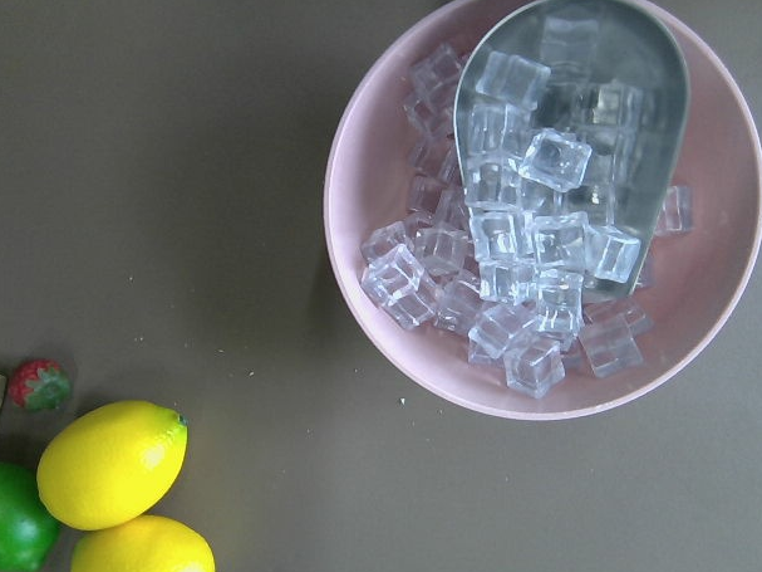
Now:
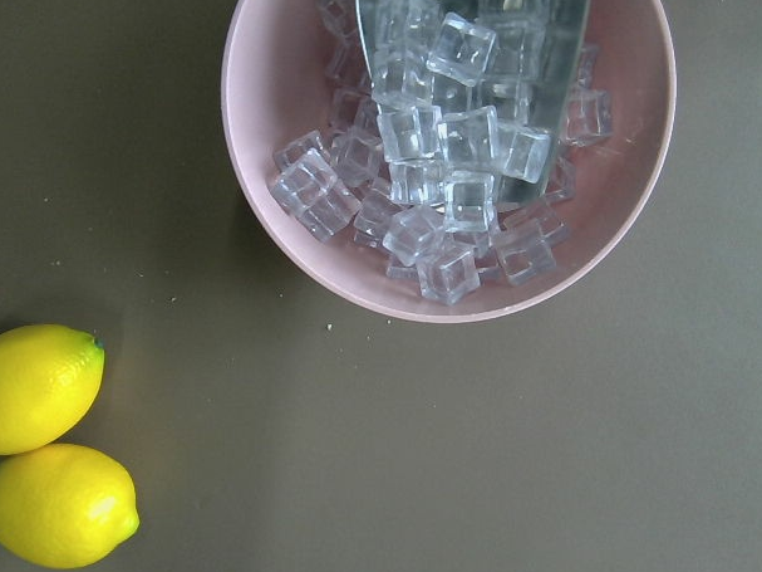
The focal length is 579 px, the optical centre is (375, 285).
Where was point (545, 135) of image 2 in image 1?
[635, 239]
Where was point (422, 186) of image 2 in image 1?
[512, 286]
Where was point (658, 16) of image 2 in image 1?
[747, 126]
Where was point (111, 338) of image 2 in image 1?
[190, 411]
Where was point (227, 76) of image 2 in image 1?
[328, 184]
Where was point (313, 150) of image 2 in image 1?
[402, 246]
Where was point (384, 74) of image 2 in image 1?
[477, 179]
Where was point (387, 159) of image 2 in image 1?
[477, 258]
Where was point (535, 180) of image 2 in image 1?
[624, 280]
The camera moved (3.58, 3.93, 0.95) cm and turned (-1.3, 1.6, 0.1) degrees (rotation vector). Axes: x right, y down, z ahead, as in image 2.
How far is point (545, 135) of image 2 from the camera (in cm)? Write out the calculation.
Same point in image 1: (635, 239)
Lens distortion: small
Without the rotation = (635, 239) rotated by (1.3, -1.6, -0.1) degrees = (616, 226)
Parallax in y = 226 - 135 = 91 px
Pixels from centre = 226 - 285 = -59 px
Depth = (focal length × move down - pixels from centre × move ahead) / parallax = (579 × 3.93 - (-59) × 0.95) / 91 = (2275.47 - (-56.05)) / 91 = 2331.52 / 91 = 25.6 cm
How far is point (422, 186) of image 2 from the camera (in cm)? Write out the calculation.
Same point in image 1: (512, 286)
Lens distortion: small
Without the rotation = (512, 286) rotated by (1.3, -1.6, -0.1) degrees = (495, 273)
Parallax in y = 273 - 186 = 87 px
Pixels from centre = 273 - 285 = -12 px
Depth = (focal length × move down - pixels from centre × move ahead) / parallax = (579 × 3.93 - (-12) × 0.95) / 87 = (2275.47 - (-11.4)) / 87 = 2286.87 / 87 = 26.3 cm
